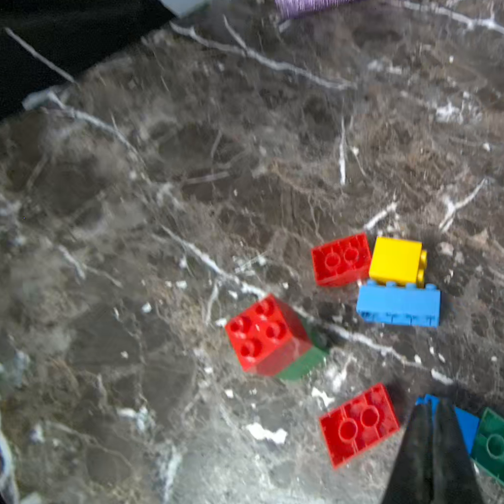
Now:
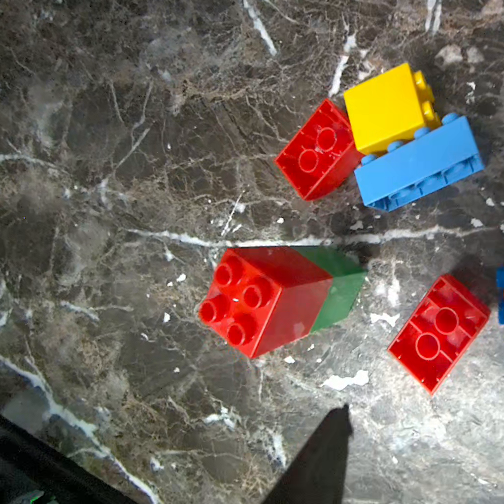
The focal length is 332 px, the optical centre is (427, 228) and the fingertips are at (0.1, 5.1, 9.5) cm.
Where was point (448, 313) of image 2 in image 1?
[373, 412]
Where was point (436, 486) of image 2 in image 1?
out of view
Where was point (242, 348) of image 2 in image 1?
[243, 362]
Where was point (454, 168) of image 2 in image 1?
[419, 317]
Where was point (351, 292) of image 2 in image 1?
[309, 364]
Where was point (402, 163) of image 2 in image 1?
[391, 297]
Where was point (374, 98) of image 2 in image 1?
[392, 250]
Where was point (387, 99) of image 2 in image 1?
[400, 255]
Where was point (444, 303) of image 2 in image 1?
[373, 404]
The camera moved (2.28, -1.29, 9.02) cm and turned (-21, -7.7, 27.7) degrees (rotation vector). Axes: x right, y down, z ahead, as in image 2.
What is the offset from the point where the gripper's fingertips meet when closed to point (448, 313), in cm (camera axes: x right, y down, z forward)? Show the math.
In image 1: (373, 412)
Lens distortion: small, but non-square pixels can throw off triangulation
Estimated depth ≈ 17.3 cm
Right of the camera ≈ 1.1 cm
Down from the camera ≈ 4.1 cm
Offset = (right, down, depth) - fingertips = (1.1, 4.1, 17.3) - (0.1, 5.1, 9.5) = (1.0, -1.0, 7.8) cm
Between the fingers? no
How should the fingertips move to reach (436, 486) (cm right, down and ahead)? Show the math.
In image 1: out of view, so can't triangulate
Estimated depth ≈ 18.9 cm
Right of the camera ≈ 0.5 cm
Down from the camera ≈ 13.7 cm
Offset = (right, down, depth) - fingertips = (0.5, 13.7, 18.9) - (0.1, 5.1, 9.5) = (0.4, 8.6, 9.4) cm
Between the fingers? no
